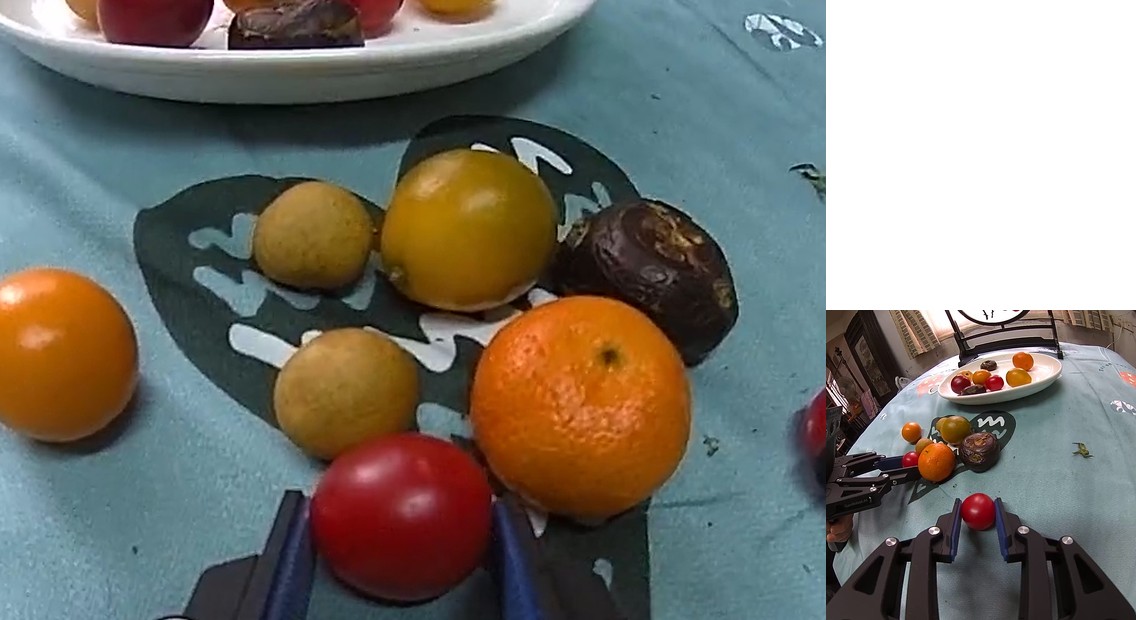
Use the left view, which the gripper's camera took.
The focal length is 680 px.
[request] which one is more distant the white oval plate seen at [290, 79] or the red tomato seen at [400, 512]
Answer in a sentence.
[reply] The white oval plate is further.
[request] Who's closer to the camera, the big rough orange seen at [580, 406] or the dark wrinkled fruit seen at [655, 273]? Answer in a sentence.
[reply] I'd say the big rough orange.
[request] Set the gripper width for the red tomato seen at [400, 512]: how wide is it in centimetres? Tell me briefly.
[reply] roughly 3.1 cm
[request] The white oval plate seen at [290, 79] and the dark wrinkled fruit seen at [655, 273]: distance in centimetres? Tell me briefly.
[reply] Somewhere around 10.5 cm.
